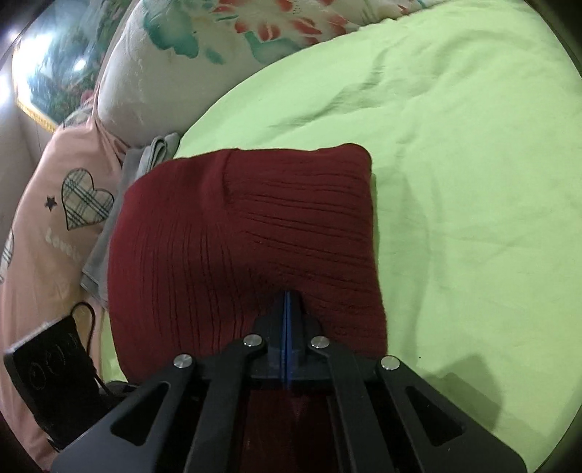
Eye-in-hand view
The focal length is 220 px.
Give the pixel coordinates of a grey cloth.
[106, 237]
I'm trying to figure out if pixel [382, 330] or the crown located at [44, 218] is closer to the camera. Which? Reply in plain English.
I don't see the crown anywhere in the frame.
